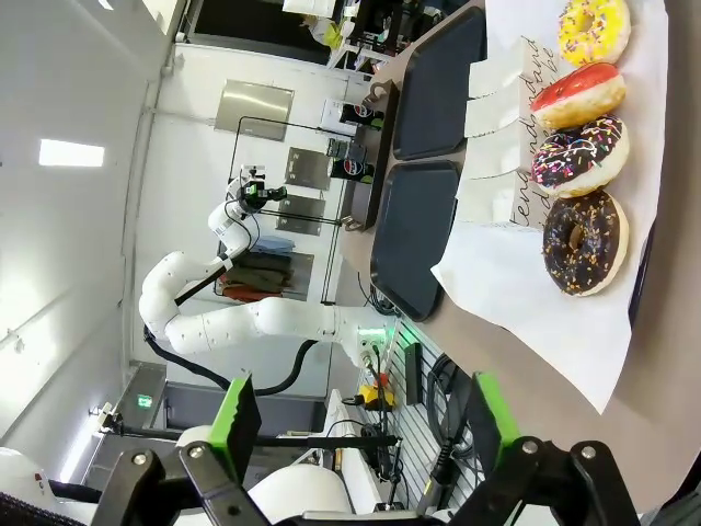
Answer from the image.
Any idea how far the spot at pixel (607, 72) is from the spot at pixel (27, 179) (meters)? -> 2.979
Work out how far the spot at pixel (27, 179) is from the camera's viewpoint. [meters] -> 1.976
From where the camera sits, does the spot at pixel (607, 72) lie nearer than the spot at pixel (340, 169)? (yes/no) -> Yes.
